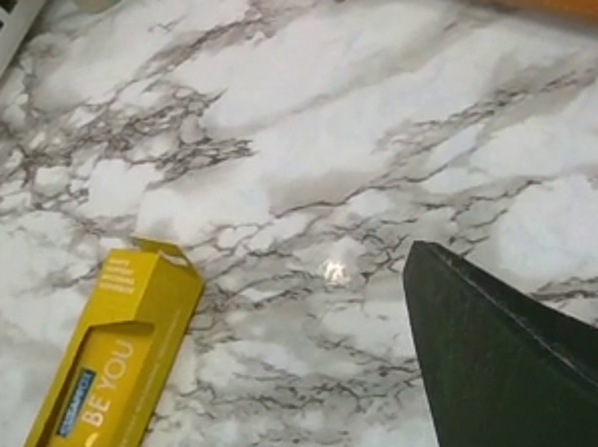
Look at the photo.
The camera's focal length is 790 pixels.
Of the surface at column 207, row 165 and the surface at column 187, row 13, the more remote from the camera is the surface at column 187, row 13.
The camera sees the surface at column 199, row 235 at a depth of 408 millimetres.
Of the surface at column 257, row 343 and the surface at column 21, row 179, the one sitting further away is the surface at column 21, row 179.
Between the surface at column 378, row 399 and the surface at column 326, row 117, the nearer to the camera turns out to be the surface at column 378, row 399.
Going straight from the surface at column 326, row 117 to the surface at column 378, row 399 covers 149 millimetres.
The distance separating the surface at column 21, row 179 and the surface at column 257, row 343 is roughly 255 millimetres.
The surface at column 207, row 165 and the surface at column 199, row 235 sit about 44 millimetres from each other.
